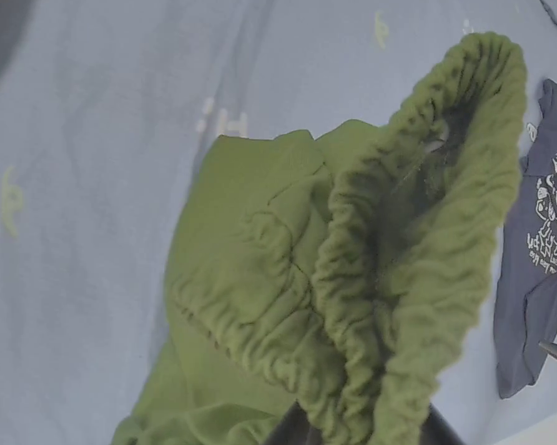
Say the depth of point x=91, y=77.
Answer: ~25.4 cm
Now find how far point x=129, y=363 is from point x=141, y=323.
Answer: ~3.8 cm
How far back from the lens is point x=123, y=73?
Answer: ~26.3 cm
